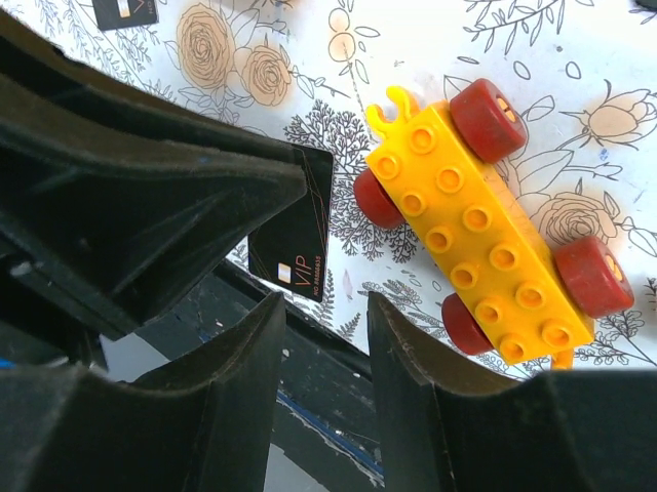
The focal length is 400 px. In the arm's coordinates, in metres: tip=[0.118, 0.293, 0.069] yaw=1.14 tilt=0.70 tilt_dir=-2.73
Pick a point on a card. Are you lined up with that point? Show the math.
Card: pixel (288, 245)
Spot straight below the gripper: (387, 251)
Error right in the image ≈ -0.057 m
Error up in the image ≈ -0.010 m
Image right, in the arm's axes = (cos(yaw), sin(yaw)) = (cos(1.14), sin(1.14)) = (0.418, 0.909)
Image up, in the arm's axes = (-sin(yaw), cos(yaw)) = (-0.909, 0.418)
Move = error right × image right + error up × image up = -0.057 × (0.418, 0.909) + (-0.010) × (-0.909, 0.418) = (-0.015, -0.056) m
New position = tip + move = (0.118, 0.293) + (-0.015, -0.056) = (0.103, 0.237) m
Length of the move = √((-0.015)² + (-0.056)²) = 0.058 m
Lined up (within 0.02 m)? 0.058 ≥ 0.02, so no
